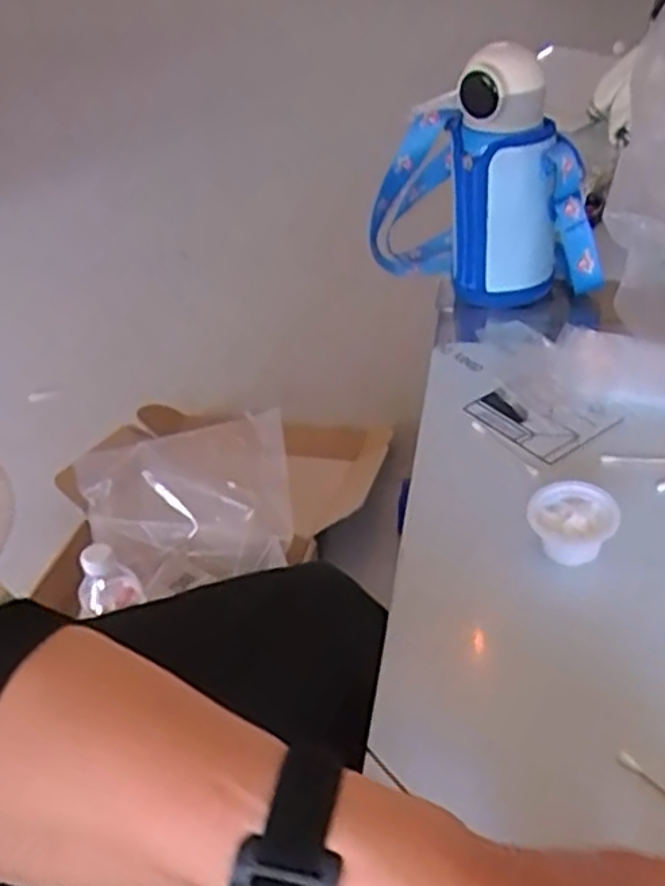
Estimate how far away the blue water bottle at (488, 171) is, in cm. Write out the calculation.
Edge pixels: (491, 42), (491, 309)
True size ≈ 23.9 cm
Size in pixels = 309 - 42 = 267 px
Focal length ≈ 810 px
Depth = focal length · true size / size in pixels = 810 · 23.9 / 267 = 72.5 cm
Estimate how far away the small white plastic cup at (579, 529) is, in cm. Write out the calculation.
Edge pixels: (526, 519), (620, 519)
True size ≈ 5.8 cm
Size in pixels = 620 - 526 = 94 px
Depth = focal length · true size / size in pixels = 810 · 5.8 / 94 = 50.0 cm
